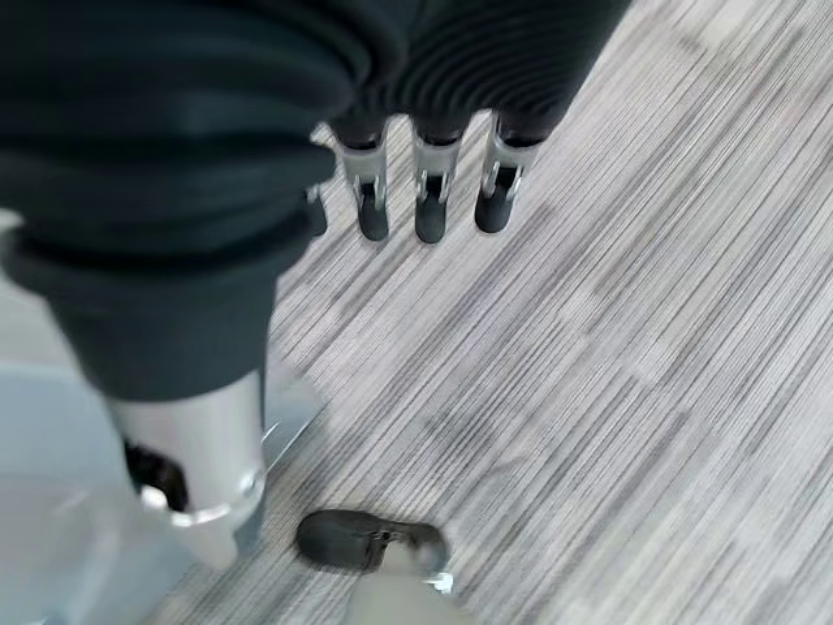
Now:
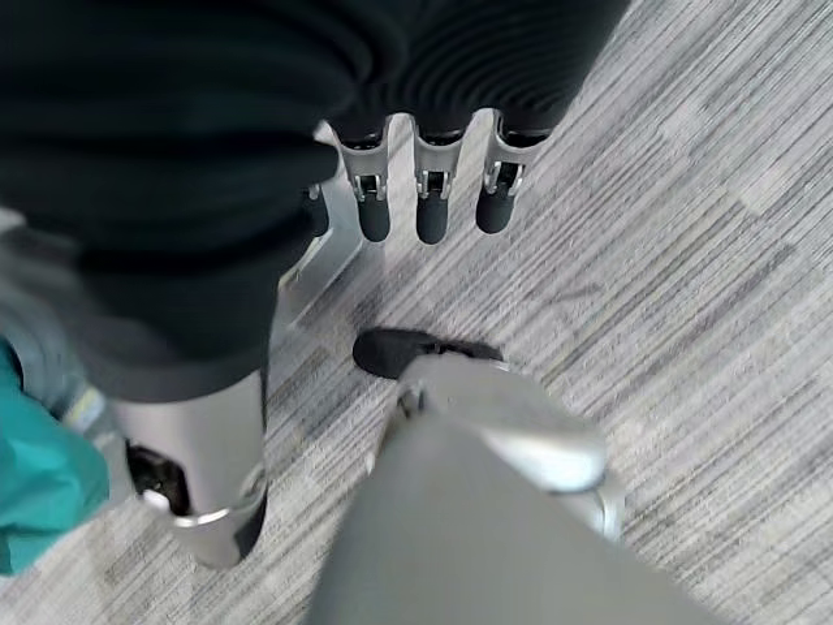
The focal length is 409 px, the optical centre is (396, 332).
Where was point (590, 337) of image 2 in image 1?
[526, 511]
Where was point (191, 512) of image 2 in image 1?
on the gripper
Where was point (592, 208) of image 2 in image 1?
[511, 384]
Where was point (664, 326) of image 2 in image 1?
[593, 491]
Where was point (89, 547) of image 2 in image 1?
out of view
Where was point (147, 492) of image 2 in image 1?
on the gripper
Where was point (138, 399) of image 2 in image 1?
on the gripper
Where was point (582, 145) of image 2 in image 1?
[494, 330]
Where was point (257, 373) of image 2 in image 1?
on the gripper
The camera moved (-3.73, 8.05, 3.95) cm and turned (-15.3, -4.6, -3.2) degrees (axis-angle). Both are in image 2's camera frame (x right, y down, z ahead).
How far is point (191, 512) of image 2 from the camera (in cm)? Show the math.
Same point in image 1: it moves with the camera, so can't triangulate
Depth ≈ 7.2 cm
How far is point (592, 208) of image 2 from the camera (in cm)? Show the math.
Same point in image 1: (511, 384)
Lens distortion: small
Corrected for the turn = (511, 384) rotated by (15.3, 4.6, 3.2) degrees = (547, 282)
Disparity in y = 282 - 208 = 74 px
Pixels from centre = 282 - 332 = -50 px
Depth = (focal length · move down - pixels from centre · move ahead) / disparity = (409 · 8.05 - (-50) · 3.95) / 74 = (3292.45 - (-197.5)) / 74 = 3489.95 / 74 = 47.2 cm
